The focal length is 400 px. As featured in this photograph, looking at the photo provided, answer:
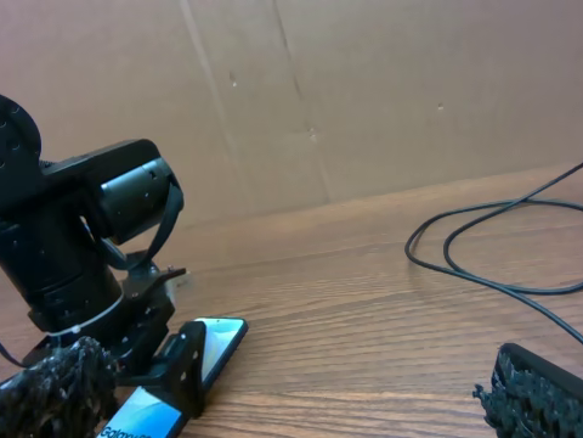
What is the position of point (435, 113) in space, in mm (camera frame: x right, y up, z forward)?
(201, 147, 541)

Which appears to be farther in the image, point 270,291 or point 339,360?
point 270,291

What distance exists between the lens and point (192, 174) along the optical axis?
0.687 m

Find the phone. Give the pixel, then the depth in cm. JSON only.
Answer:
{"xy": [228, 335], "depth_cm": 39.9}

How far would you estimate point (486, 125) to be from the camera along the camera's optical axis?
531 mm

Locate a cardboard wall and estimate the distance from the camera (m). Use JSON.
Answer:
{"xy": [405, 84], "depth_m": 0.533}

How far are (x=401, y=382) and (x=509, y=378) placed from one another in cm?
23.5

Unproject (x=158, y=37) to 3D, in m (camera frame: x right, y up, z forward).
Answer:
(-0.197, 0.270, 0.587)

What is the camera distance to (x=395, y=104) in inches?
21.58

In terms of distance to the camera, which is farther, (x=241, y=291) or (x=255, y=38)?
(x=255, y=38)

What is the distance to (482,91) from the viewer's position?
51.3cm

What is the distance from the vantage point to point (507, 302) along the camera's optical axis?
1.098 feet

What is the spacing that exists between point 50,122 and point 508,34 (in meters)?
0.737

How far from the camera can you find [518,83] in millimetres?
498

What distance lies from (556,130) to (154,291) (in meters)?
0.535

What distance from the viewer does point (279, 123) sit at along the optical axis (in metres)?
0.604

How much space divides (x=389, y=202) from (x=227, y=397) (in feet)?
1.176

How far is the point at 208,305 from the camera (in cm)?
48.8

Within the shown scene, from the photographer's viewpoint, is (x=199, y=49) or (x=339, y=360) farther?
(x=199, y=49)
